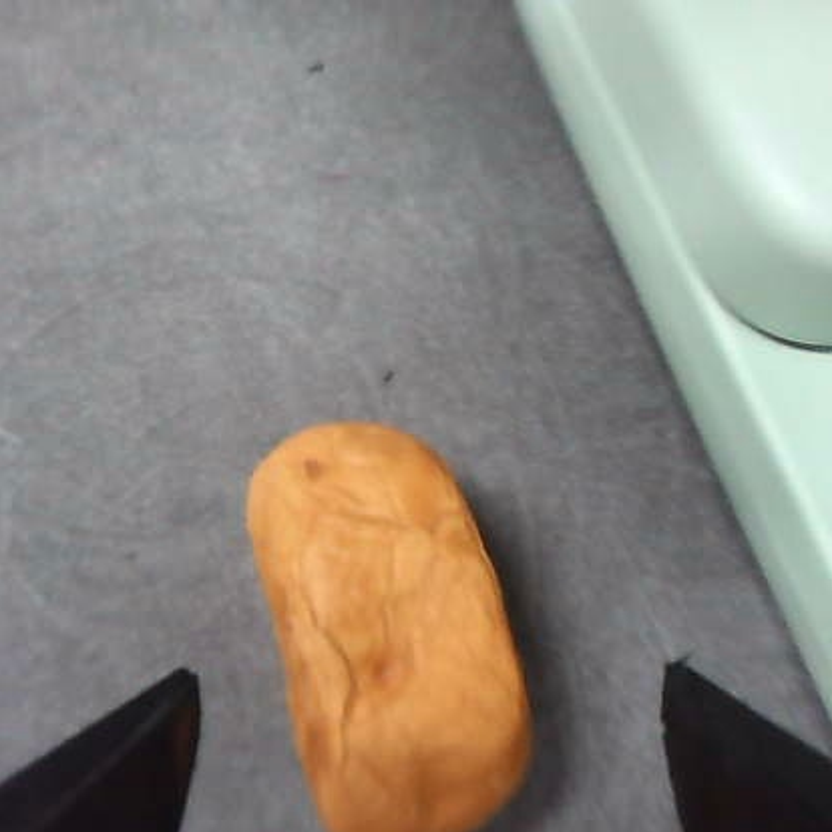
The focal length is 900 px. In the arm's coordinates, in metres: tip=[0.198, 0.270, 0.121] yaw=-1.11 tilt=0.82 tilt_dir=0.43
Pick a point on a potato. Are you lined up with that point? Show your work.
Potato: at (388, 636)
Where the gripper would land, going straight down: (424, 753)
Error right in the image ≈ -0.007 m
Error up in the image ≈ 0.021 m
Image right, in the arm's axes = (cos(yaw), sin(yaw)) = (cos(-1.11), sin(-1.11)) = (0.445, -0.896)
Image up, in the arm's axes = (-sin(yaw), cos(yaw)) = (0.896, 0.445)
Move = error right × image right + error up × image up = -0.007 × (0.445, -0.896) + 0.021 × (0.896, 0.445) = (0.016, 0.016) m
Goal = tip + move = (0.198, 0.270) + (0.016, 0.016) = (0.214, 0.286) m
Length of the move = √(0.016² + 0.016²) = 0.023 m
Lined up (within 0.02 m)? 0.023 ≥ 0.02, so no
